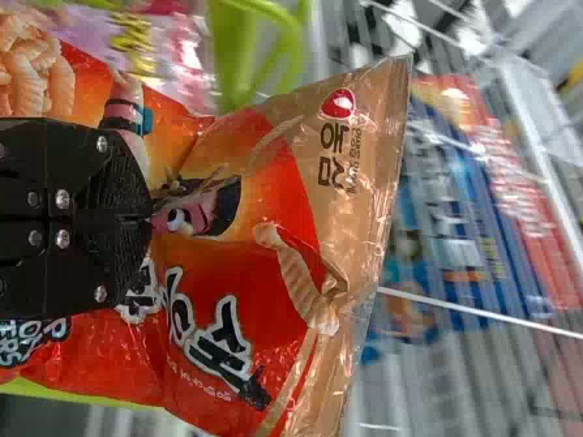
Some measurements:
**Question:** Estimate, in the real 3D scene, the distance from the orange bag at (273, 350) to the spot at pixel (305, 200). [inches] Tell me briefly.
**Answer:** Roughly 2.0 inches.

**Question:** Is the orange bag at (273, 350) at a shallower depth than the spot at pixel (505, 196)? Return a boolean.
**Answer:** True

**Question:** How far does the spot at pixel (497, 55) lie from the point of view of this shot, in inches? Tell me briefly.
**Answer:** 22.4 inches or so.

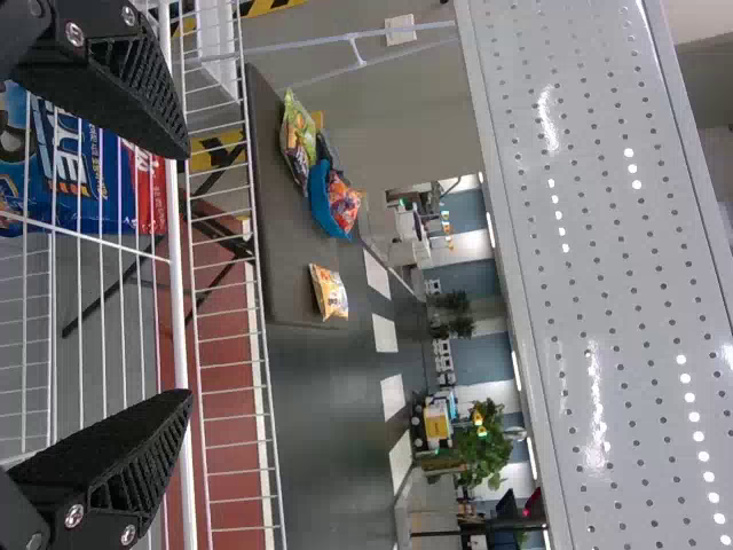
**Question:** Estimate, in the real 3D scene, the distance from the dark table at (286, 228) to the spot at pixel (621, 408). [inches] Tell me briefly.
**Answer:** Roughly 44.5 inches.

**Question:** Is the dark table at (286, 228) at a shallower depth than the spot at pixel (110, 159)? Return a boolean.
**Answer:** False

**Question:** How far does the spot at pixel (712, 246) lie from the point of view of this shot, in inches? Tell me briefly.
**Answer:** 15.1 inches or so.

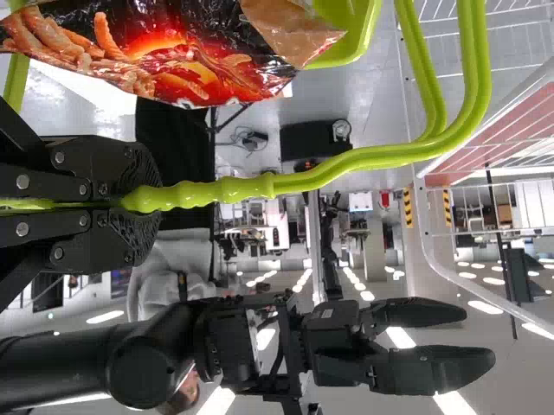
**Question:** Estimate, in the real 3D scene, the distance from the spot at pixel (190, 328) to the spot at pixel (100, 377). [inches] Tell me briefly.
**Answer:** Roughly 3.8 inches.

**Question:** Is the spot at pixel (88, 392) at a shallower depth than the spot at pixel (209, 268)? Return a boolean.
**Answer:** True

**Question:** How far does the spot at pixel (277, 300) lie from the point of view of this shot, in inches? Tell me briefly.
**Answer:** 14.0 inches or so.

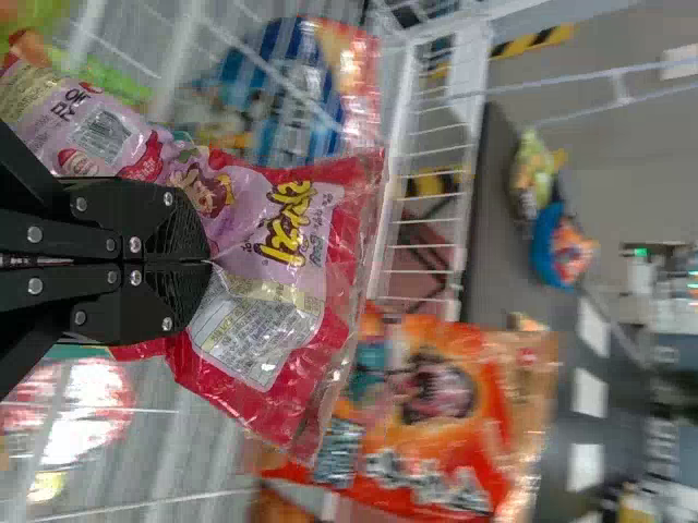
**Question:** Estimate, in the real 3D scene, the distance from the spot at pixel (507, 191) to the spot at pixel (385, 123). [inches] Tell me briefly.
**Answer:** Roughly 36.2 inches.

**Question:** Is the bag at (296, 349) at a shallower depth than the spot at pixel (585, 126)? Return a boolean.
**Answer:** True

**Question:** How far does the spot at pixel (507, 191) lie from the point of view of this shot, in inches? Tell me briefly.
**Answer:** 51.5 inches or so.

